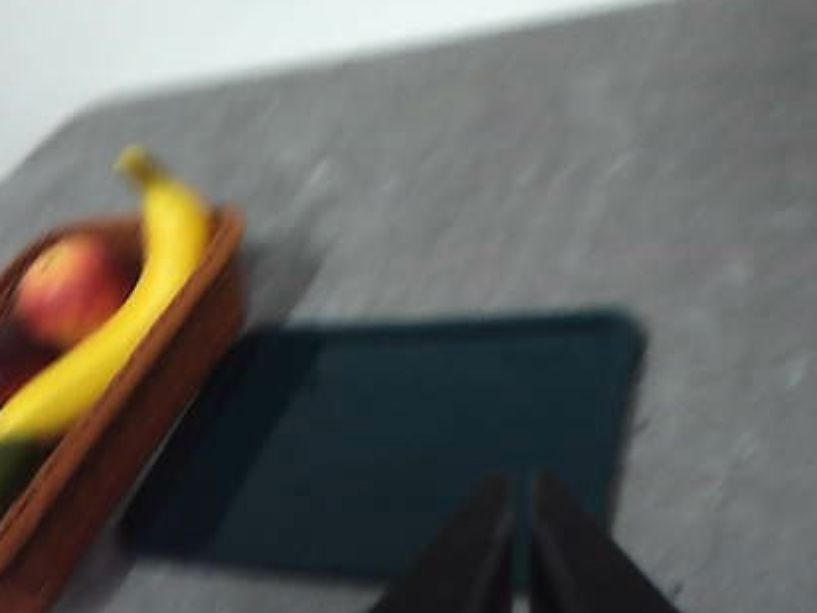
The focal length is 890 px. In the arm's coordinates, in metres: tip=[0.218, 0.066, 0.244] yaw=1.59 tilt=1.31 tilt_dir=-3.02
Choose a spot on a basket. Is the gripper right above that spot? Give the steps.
Basket: pixel (48, 471)
Going straight down, the gripper lands: below the image
Error right in the image ≈ -0.301 m
Error up in the image ≈ 0.216 m
Image right, in the arm's axes = (cos(yaw), sin(yaw)) = (cos(1.59), sin(1.59)) = (-0.019, 1.000)
Image up, in the arm's axes = (-sin(yaw), cos(yaw)) = (-1.000, -0.019)
Move = error right × image right + error up × image up = -0.301 × (-0.019, 1.000) + 0.216 × (-1.000, -0.019) = (-0.210, -0.305) m
Goal = tip + move = (0.218, 0.066) + (-0.210, -0.305) = (0.008, -0.239) m
Length of the move = √((-0.210)² + (-0.305)²) = 0.370 m
Lined up (within 0.02 m)? 0.370 ≥ 0.02, so no
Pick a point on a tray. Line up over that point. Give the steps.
Tray: pixel (404, 439)
Going straight down, the gripper lands: below the image
Error right in the image ≈ -0.141 m
Error up in the image ≈ 0.237 m
Image right, in the arm's axes = (cos(yaw), sin(yaw)) = (cos(1.59), sin(1.59)) = (-0.019, 1.000)
Image up, in the arm's axes = (-sin(yaw), cos(yaw)) = (-1.000, -0.019)
Move = error right × image right + error up × image up = -0.141 × (-0.019, 1.000) + 0.237 × (-1.000, -0.019) = (-0.234, -0.146) m
Goal = tip + move = (0.218, 0.066) + (-0.234, -0.146) = (-0.016, -0.080) m
Length of the move = √((-0.234)² + (-0.146)²) = 0.276 m
Already lined up (within 0.02 m)? 0.276 ≥ 0.02, so no
